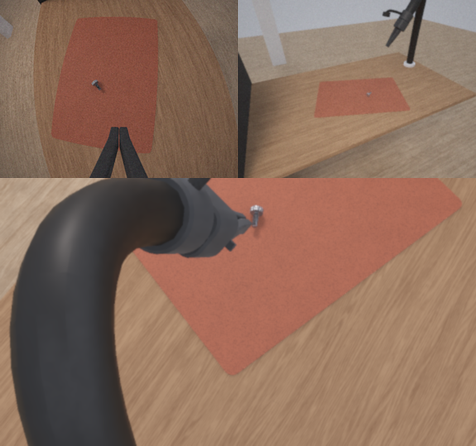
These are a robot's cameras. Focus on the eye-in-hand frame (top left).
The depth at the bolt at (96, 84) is 0.438 m.
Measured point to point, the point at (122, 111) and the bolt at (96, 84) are 0.124 m apart.
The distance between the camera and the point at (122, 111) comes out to 0.426 m.
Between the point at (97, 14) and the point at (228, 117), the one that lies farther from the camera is the point at (97, 14).
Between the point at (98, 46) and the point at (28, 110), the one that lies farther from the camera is the point at (28, 110).
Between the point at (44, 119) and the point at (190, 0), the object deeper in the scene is the point at (190, 0).
